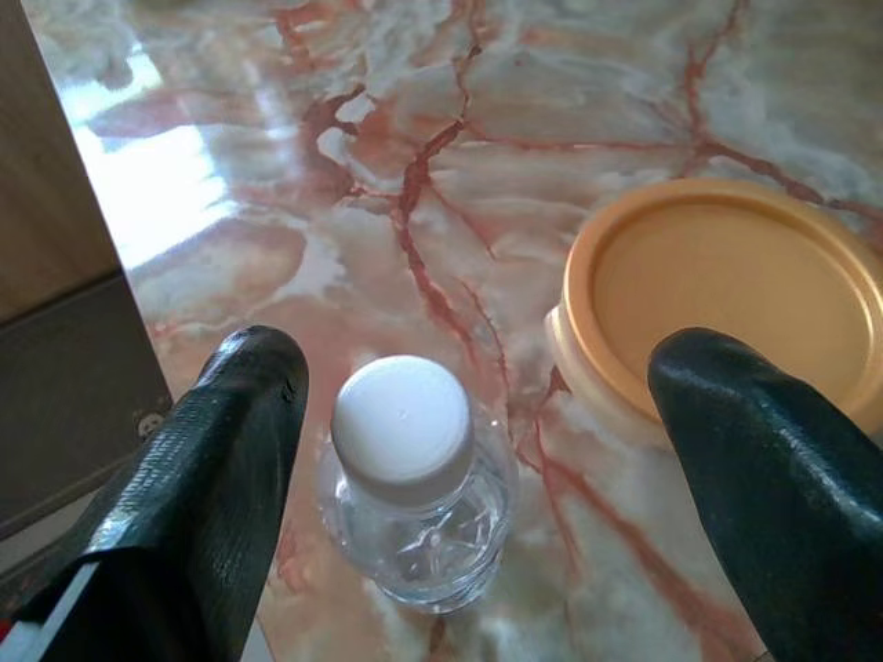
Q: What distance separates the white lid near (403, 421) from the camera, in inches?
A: Its depth is about 4.2 in.
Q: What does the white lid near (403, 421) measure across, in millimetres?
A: It measures about 27 mm.
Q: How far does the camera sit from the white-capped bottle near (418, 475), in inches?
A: Looks like 4.0 in.
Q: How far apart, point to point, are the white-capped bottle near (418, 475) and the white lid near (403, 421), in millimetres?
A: The distance is about 11 mm.
